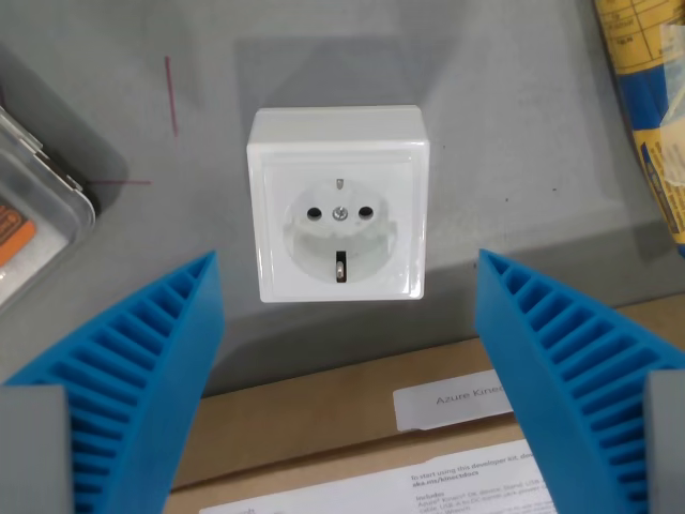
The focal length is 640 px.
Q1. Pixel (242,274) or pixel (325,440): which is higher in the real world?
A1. Pixel (325,440)

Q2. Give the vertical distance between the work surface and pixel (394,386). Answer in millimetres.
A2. 28 millimeters

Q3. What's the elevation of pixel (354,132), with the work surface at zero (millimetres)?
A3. 34 millimeters

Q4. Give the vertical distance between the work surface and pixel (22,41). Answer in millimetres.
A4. 0 millimeters

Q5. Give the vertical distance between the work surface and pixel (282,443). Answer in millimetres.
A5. 50 millimeters

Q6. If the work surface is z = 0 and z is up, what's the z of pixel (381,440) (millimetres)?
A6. 57 millimeters

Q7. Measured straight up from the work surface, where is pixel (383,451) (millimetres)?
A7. 61 millimeters

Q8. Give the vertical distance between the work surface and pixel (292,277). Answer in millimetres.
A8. 49 millimeters

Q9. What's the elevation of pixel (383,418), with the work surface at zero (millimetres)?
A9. 49 millimeters

